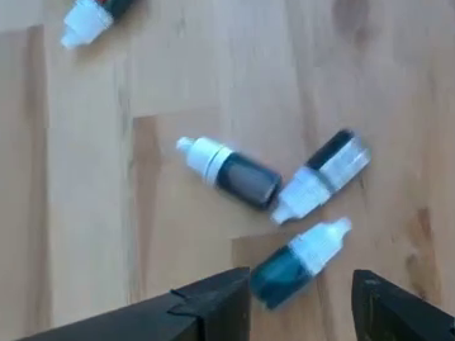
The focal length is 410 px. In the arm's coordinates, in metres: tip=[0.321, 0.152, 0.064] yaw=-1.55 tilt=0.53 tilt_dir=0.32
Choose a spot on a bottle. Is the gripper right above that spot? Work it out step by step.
Bottle: pixel (340, 159)
Going straight down, the gripper lands at: (321, 280)
Gap right in the picture ≈ 0.010 m
Gap up in the picture ≈ 0.049 m
Picture right, in the arm's axes = (cos(yaw), sin(yaw)) = (cos(-1.55), sin(-1.55)) = (0.021, -1.000)
Picture up, in the arm's axes = (-sin(yaw), cos(yaw)) = (1.000, 0.021)
Move = gap right × picture right + gap up × picture up = 0.010 × (0.021, -1.000) + 0.049 × (1.000, 0.021) = (0.049, -0.009) m
Goal = tip + move = (0.321, 0.152) + (0.049, -0.009) = (0.370, 0.143) m
Length of the move = √(0.049² + (-0.009)²) = 0.050 m
Lined up (within 0.02 m)? 0.050 ≥ 0.02, so no
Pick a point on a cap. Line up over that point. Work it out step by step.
Cap: pixel (317, 245)
Going straight down, the gripper lands at: (321, 280)
Gap right in the picture ≈ -0.001 m
Gap up in the picture ≈ 0.015 m
Picture right, in the arm's axes = (cos(yaw), sin(yaw)) = (cos(-1.55), sin(-1.55)) = (0.021, -1.000)
Picture up, in the arm's axes = (-sin(yaw), cos(yaw)) = (1.000, 0.021)
Move = gap right × picture right + gap up × picture up = -0.001 × (0.021, -1.000) + 0.015 × (1.000, 0.021) = (0.015, 0.001) m
Goal = tip + move = (0.321, 0.152) + (0.015, 0.001) = (0.336, 0.153) m
Length of the move = √(0.015² + 0.001²) = 0.015 m
Already lined up (within 0.02 m)? 0.015 < 0.02, so yes
